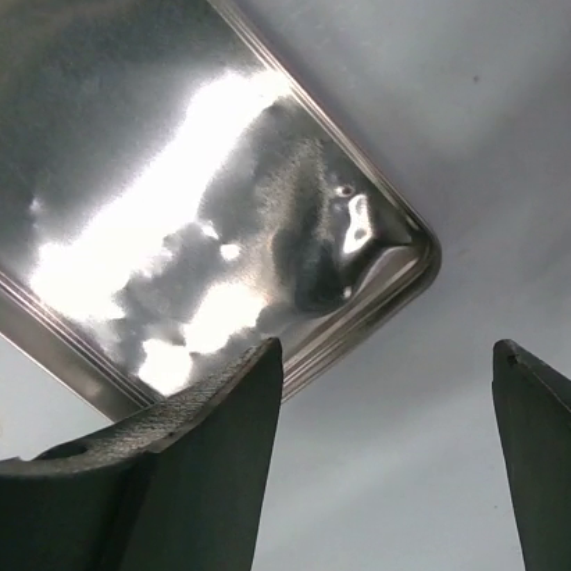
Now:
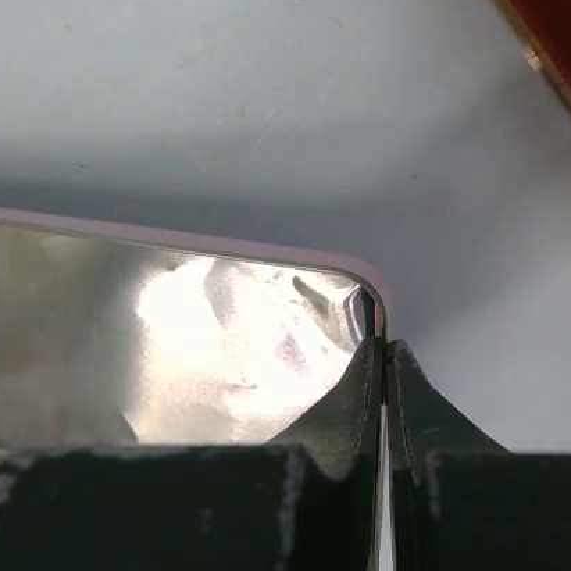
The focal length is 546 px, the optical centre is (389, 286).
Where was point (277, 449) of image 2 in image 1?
on the gripper
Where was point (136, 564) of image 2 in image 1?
on the gripper
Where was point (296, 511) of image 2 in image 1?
on the gripper
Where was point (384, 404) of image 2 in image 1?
on the gripper
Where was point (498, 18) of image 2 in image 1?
out of view
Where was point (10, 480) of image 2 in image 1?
on the gripper
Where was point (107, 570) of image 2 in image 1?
on the gripper
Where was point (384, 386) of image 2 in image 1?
on the gripper
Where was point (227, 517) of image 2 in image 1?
on the gripper
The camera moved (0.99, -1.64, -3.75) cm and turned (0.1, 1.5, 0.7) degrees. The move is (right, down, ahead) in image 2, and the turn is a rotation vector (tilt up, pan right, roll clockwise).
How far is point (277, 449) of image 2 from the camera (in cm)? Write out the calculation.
Match in image 1: it moves with the camera, so can't triangulate
Estimated depth: about 3.5 cm
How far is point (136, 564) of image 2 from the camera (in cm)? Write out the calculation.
Match in image 1: it moves with the camera, so can't triangulate
Estimated depth: about 3.0 cm
